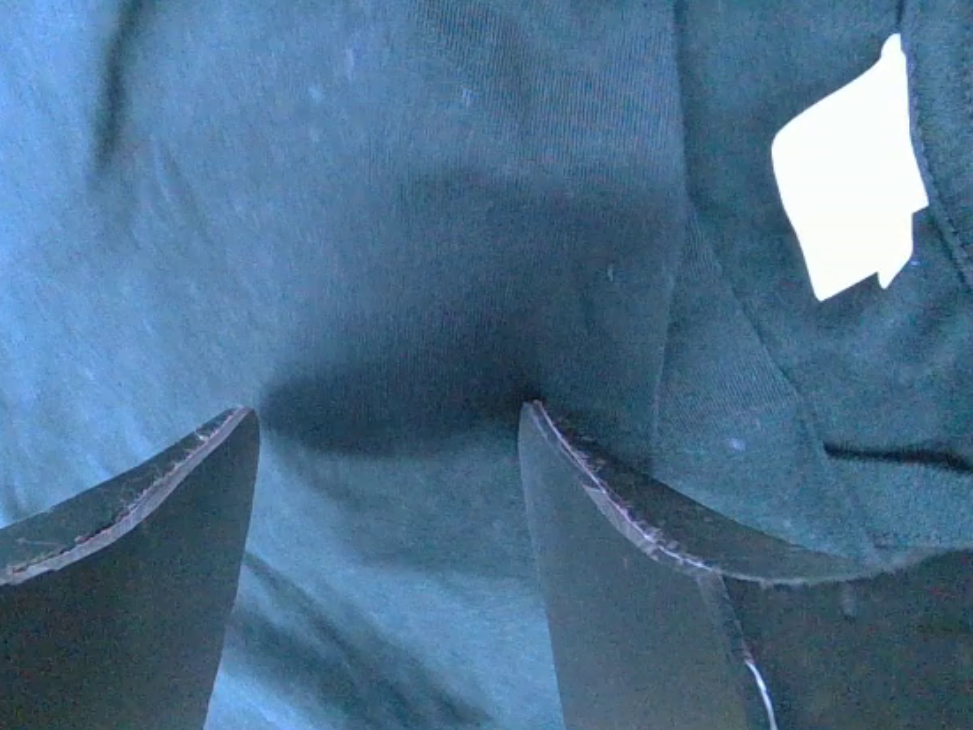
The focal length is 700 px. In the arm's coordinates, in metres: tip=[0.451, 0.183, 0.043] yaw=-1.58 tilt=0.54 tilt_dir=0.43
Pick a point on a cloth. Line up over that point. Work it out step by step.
Cloth: at (371, 167)
Spot straight below the gripper: (392, 410)
Offset right in the picture ≈ -0.002 m
Offset up in the picture ≈ 0.053 m
Picture right, in the arm's axes = (cos(yaw), sin(yaw)) = (cos(-1.58), sin(-1.58)) = (-0.009, -1.000)
Picture up, in the arm's axes = (-sin(yaw), cos(yaw)) = (1.000, -0.009)
Move = offset right × picture right + offset up × picture up = -0.002 × (-0.009, -1.000) + 0.053 × (1.000, -0.009) = (0.053, 0.002) m
New position = tip + move = (0.451, 0.183) + (0.053, 0.002) = (0.504, 0.185) m
Length of the move = √(0.053² + 0.002²) = 0.053 m
Already lined up (within 0.02 m)? 0.053 ≥ 0.02, so no
